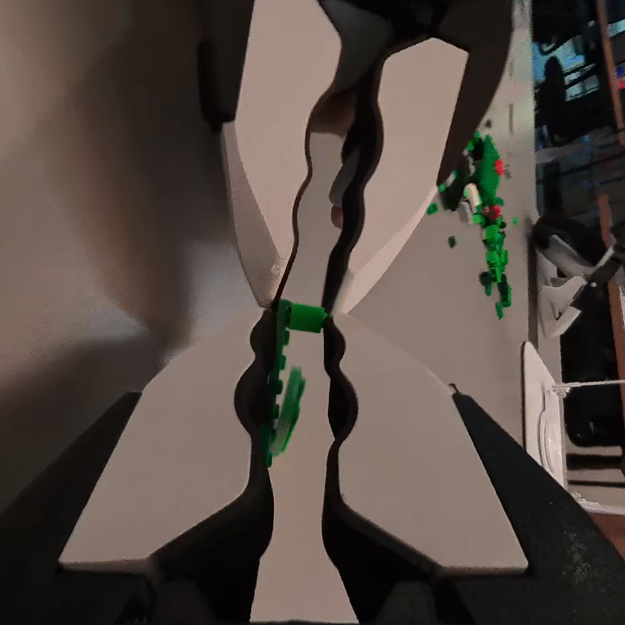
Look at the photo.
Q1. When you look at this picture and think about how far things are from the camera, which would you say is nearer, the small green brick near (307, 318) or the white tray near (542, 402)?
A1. small green brick

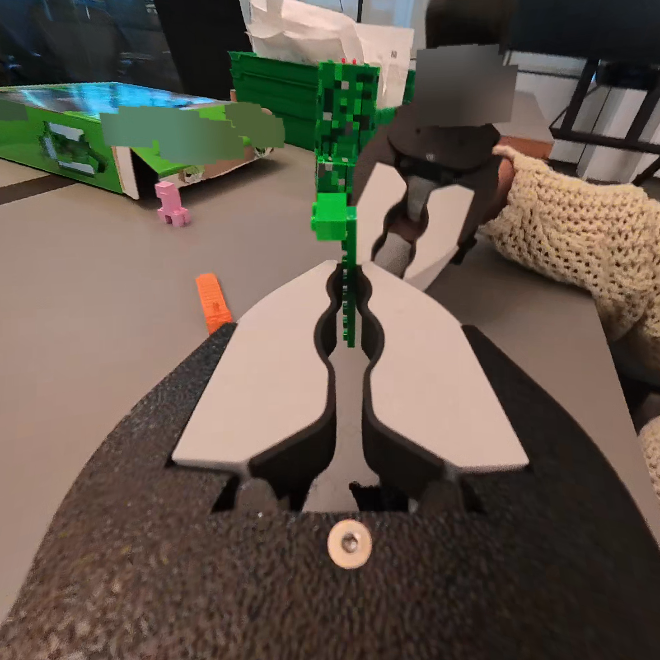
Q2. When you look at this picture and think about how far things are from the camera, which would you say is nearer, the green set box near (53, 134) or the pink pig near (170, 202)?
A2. pink pig

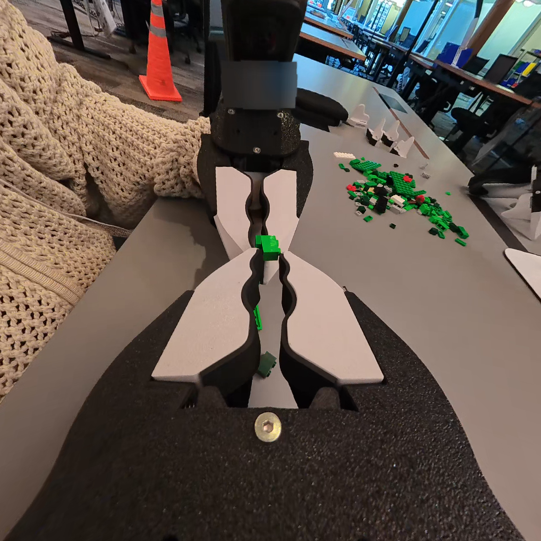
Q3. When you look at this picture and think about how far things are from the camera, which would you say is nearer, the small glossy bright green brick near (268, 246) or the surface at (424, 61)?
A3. small glossy bright green brick near (268, 246)

